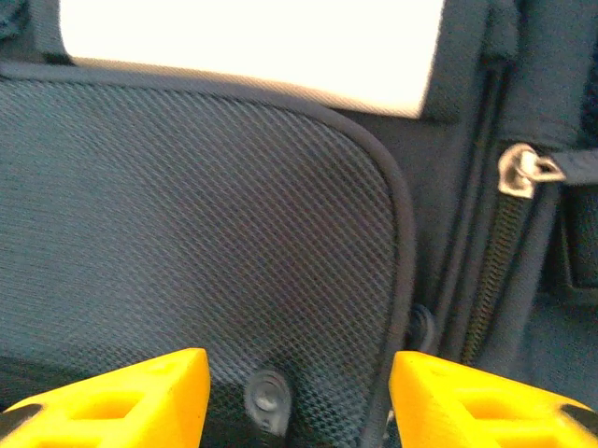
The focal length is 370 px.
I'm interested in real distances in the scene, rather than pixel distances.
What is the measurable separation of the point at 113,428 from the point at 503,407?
2.75 inches

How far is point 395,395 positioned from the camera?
0.09 m

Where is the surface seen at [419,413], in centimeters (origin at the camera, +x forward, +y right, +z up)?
(7.5, 2.5, -4.0)

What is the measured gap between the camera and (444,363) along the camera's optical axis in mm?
81

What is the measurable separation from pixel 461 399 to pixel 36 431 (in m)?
0.07

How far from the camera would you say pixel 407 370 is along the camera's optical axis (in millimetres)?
82

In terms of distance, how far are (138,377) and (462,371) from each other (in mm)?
68

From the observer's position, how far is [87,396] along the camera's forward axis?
6.7 centimetres

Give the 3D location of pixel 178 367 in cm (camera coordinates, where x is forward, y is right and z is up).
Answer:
(7.8, -2.6, -3.1)

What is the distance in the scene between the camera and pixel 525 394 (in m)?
0.07

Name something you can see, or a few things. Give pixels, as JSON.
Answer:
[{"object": "mesh pocket", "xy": [234, 215]}, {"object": "small snap button", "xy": [268, 397]}, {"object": "white label", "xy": [253, 42]}]

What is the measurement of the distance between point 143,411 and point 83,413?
1.2cm

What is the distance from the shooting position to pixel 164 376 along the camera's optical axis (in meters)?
0.07

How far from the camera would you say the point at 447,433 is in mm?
62

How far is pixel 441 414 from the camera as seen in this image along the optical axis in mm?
64
